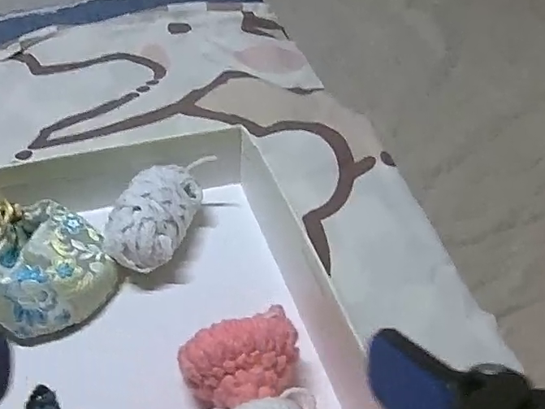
Which way does the blue-gold brocade pouch near (44, 280) slide in the picture if it's pulled away from the pink crochet doll near (255, 402), left or right?
left
Taking image rows numbered from the top, is the row of the blue-gold brocade pouch near (44, 280) minus the row of the grey yarn ball near (153, 216) negative or positive?
positive
If you listed the objects in the order a Hebrew reader scans a line, which comes last, the blue-gold brocade pouch near (44, 280) or the grey yarn ball near (153, 216)?
the blue-gold brocade pouch
Using top-left origin pixel coordinates, which of the blue-gold brocade pouch near (44, 280) or the pink crochet doll near (255, 402) has the minimum vertical coordinate?
the blue-gold brocade pouch
